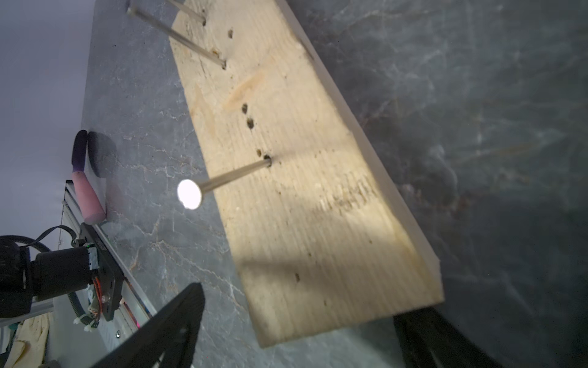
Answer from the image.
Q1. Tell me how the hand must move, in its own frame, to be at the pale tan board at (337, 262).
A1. right 16 millimetres, up 23 millimetres and back 2 millimetres

